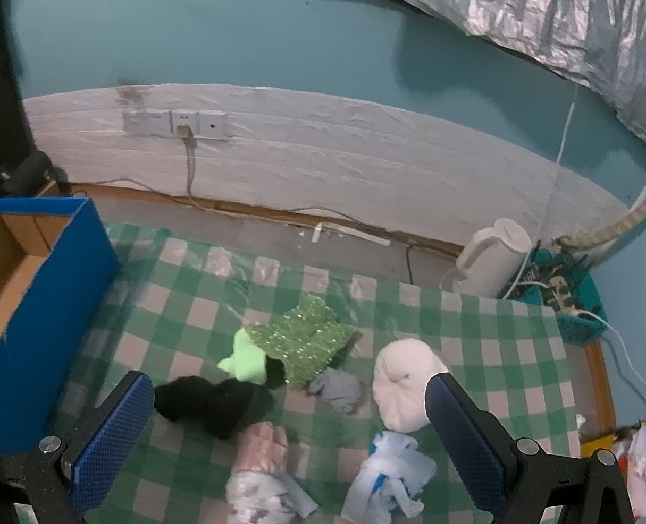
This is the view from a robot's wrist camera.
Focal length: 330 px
Where in the image do you see a lime-green sock, and how far from the camera (in millimeters)? Not visible? Then just say "none".
column 245, row 357, 279 mm

At which pixel can you see a green-and-white checked tablecloth, and how far away, in millimeters? Not visible? Then just say "none".
column 176, row 323, 322 mm

Could you figure out which of the black rolled sock and the surface at column 247, row 332 is farther away? Answer in a sentence. Not visible? Then just say "none".
Depth comparison of the black rolled sock and the surface at column 247, row 332: the farther is the surface at column 247, row 332.

Give a pixel on the green sequinned cloth, and its distance along the optical axis in millimeters. Not visible? Then just say "none".
column 309, row 338, 321 mm

